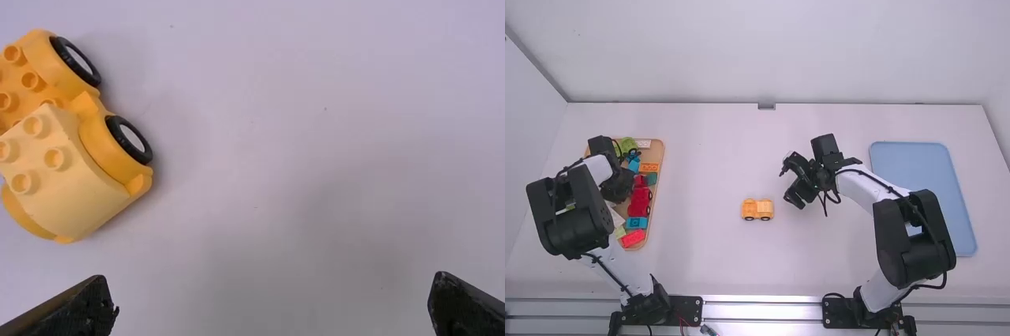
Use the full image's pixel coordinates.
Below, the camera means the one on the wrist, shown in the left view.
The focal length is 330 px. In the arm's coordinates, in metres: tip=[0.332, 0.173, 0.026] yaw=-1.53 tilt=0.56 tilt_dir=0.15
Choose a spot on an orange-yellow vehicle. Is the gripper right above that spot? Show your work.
Orange-yellow vehicle: at (109, 139)
Where the gripper would land: (280, 258)
Offset right in the image ≈ -0.069 m
Offset up in the image ≈ 0.053 m
Image right, in the arm's axes = (cos(yaw), sin(yaw)) = (cos(-1.53), sin(-1.53)) = (0.041, -0.999)
Image up, in the arm's axes = (-sin(yaw), cos(yaw)) = (0.999, 0.041)
Move = offset right × image right + offset up × image up = -0.069 × (0.041, -0.999) + 0.053 × (0.999, 0.041) = (0.050, 0.071) m
Goal = tip + move = (0.332, 0.173) + (0.050, 0.071) = (0.382, 0.244) m
Distance to move = √(0.050² + 0.071²) = 0.087 m
Lined up (within 0.02 m)? 0.087 ≥ 0.02, so no
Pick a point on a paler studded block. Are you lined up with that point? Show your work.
Paler studded block: at (63, 174)
Where the gripper would land: (280, 258)
Offset right in the image ≈ -0.083 m
Offset up in the image ≈ 0.038 m
Image right, in the arm's axes = (cos(yaw), sin(yaw)) = (cos(-1.53), sin(-1.53)) = (0.041, -0.999)
Image up, in the arm's axes = (-sin(yaw), cos(yaw)) = (0.999, 0.041)
Move = offset right × image right + offset up × image up = -0.083 × (0.041, -0.999) + 0.038 × (0.999, 0.041) = (0.035, 0.084) m
Goal = tip + move = (0.332, 0.173) + (0.035, 0.084) = (0.367, 0.257) m
Distance to move = √(0.035² + 0.084²) = 0.091 m
Lined up (within 0.02 m)? 0.091 ≥ 0.02, so no
